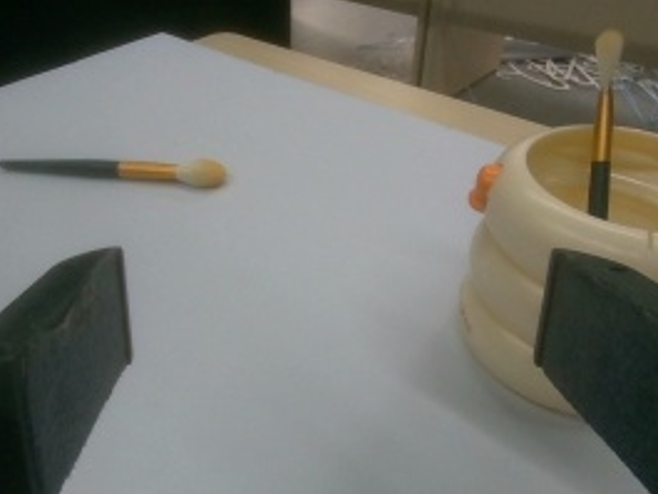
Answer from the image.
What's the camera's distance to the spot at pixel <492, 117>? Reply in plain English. Estimated at 20.5 inches.
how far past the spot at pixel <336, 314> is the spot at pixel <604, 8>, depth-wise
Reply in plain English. 45.7 inches, approximately.
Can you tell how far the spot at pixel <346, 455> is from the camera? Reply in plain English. It's about 9.2 inches away.
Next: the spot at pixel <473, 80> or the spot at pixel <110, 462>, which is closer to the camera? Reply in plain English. That would be the spot at pixel <110, 462>.
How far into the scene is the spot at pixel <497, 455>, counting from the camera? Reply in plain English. I'd say 9.3 inches.
